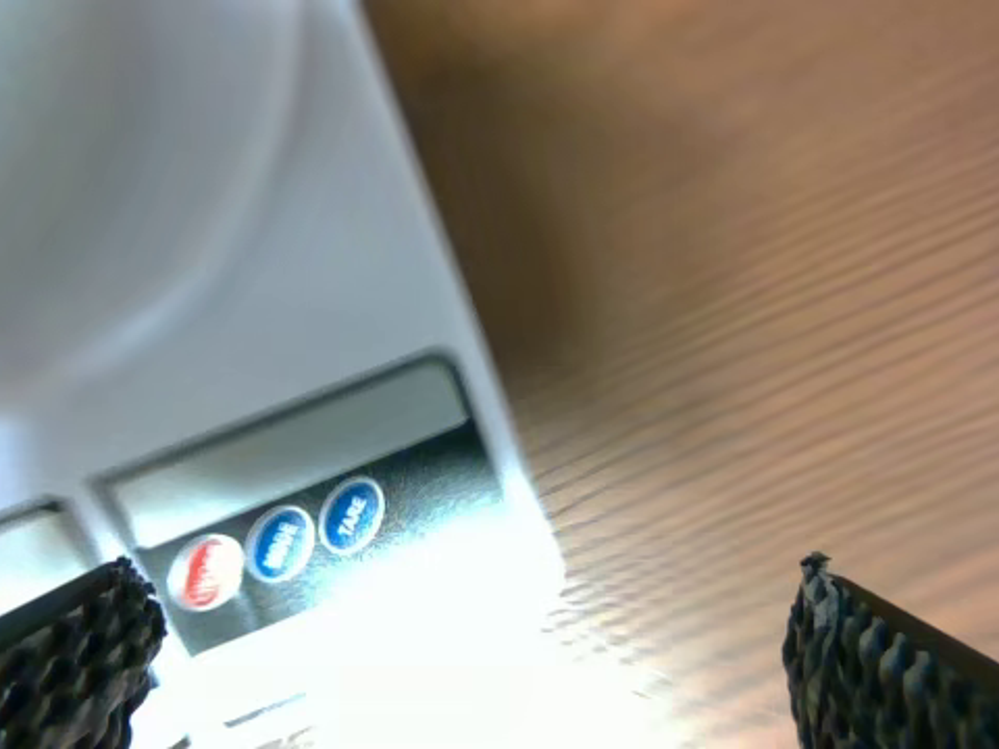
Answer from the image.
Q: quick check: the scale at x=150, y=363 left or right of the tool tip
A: left
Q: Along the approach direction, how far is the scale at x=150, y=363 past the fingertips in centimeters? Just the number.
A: 3.5
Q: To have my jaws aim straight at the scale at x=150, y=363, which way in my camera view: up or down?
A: up
